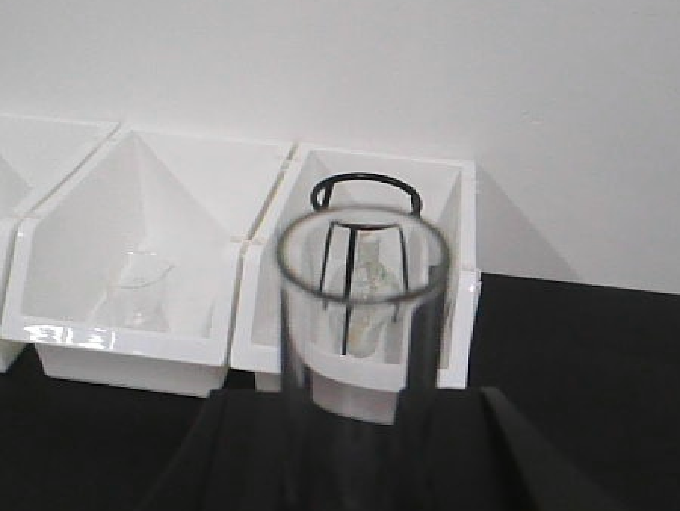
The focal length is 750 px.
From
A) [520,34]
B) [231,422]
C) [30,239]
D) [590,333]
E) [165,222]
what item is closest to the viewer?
[231,422]

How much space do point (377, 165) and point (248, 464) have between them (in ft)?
1.868

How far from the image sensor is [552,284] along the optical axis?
690 millimetres

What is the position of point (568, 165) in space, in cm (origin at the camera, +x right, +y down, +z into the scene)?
(19.5, -7.7, 63.7)

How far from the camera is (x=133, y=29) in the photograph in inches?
24.72

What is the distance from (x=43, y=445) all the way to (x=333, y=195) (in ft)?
0.871

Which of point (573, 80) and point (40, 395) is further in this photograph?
point (573, 80)

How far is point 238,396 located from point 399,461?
0.027 metres

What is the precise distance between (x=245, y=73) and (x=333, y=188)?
0.458ft

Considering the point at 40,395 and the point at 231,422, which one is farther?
the point at 40,395

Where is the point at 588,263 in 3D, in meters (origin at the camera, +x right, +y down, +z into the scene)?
(0.227, 0.008, 0.685)

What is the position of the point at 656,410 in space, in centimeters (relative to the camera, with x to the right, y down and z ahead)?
(23.4, 11.5, 55.7)

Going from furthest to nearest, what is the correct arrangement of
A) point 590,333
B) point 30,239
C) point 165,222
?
point 165,222 → point 590,333 → point 30,239

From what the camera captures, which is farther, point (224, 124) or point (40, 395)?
point (224, 124)

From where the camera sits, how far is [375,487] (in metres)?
0.094

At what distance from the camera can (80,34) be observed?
0.637m

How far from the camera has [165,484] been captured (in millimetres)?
91

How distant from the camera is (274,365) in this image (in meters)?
0.489

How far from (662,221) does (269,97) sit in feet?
1.170

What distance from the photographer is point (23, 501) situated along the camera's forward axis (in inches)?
18.37

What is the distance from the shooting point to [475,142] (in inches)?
25.14

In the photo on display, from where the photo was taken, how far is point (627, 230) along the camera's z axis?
0.661 m
